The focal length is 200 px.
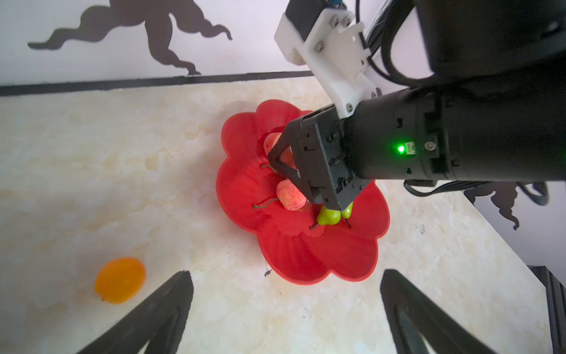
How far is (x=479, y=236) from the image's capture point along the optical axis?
1.523 feet

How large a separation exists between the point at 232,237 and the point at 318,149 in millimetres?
159

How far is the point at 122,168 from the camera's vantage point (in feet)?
0.73

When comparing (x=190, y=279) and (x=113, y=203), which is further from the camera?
(x=113, y=203)

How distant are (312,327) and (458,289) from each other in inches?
11.74

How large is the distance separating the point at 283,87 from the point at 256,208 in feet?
0.93

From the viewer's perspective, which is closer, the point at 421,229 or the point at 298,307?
the point at 298,307

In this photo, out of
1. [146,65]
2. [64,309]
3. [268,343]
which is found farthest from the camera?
[146,65]

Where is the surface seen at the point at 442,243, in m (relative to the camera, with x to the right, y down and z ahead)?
(0.315, 0.122, 0.395)

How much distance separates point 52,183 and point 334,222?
1.016ft

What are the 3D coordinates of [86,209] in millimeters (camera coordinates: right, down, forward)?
(-189, 29, 195)

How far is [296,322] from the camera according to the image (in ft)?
0.73

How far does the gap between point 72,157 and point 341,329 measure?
344mm

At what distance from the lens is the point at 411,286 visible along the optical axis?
0.08 metres

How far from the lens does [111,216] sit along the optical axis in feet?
0.66

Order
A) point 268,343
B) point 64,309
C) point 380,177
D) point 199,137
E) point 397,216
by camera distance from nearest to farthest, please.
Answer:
point 380,177 → point 64,309 → point 268,343 → point 199,137 → point 397,216

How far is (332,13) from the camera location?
126 mm

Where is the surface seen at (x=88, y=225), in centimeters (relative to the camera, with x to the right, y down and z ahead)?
(-18.1, 4.2, 19.0)

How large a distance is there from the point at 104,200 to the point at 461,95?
0.963ft

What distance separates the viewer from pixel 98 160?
0.22 metres

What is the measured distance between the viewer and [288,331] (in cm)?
21.7

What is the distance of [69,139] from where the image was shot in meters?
0.21

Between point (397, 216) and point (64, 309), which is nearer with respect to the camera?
point (64, 309)
